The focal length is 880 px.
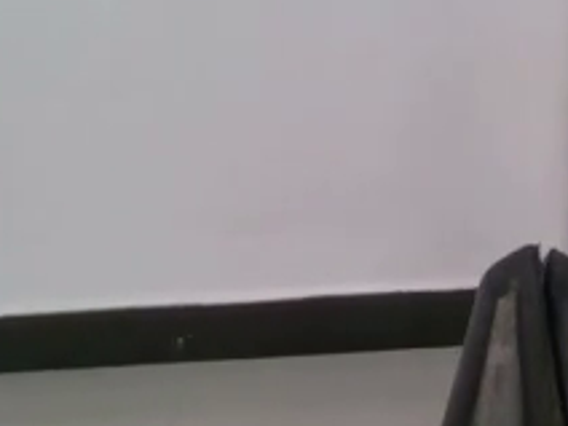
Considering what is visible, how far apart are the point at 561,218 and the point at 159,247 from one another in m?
0.329

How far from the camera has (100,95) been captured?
68.0cm

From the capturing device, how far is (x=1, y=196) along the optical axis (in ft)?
2.394

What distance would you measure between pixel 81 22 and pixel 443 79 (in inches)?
9.91

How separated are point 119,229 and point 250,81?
16.8 cm

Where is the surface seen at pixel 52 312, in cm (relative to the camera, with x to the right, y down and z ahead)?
(-19.0, 8.6, 78.2)

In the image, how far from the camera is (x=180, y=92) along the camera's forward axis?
2.209 feet

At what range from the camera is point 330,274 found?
74.5 cm

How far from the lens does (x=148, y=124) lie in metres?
0.689

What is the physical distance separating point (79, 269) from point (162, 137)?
0.472ft

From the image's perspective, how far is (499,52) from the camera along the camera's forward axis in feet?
2.078

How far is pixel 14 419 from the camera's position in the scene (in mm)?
773

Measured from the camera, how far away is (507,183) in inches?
27.10

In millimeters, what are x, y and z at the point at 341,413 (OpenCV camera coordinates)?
(47, 168, 726)

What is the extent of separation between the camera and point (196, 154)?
2.290 feet

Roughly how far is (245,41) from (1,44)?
0.165 meters

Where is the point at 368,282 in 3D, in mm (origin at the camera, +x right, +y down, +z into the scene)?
(71, 59, 747)

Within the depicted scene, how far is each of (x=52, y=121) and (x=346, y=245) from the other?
0.237 metres
